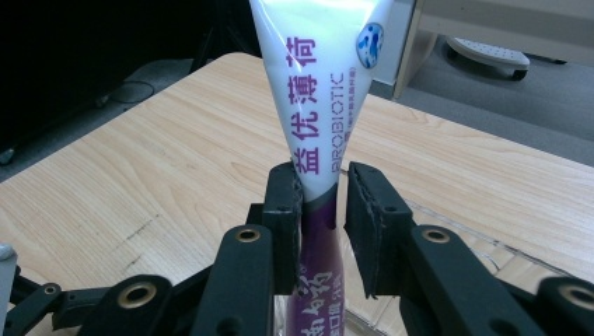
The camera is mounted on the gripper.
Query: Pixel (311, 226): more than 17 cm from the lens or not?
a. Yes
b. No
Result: b
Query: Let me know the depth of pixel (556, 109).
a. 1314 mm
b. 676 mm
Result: a
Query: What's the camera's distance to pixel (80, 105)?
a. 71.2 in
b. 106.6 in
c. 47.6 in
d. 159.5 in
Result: c
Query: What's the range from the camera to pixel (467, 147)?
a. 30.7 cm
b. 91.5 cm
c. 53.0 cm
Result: a
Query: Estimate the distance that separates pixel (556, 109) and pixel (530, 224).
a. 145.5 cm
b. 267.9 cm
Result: a
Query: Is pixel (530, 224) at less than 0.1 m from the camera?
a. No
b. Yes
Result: a
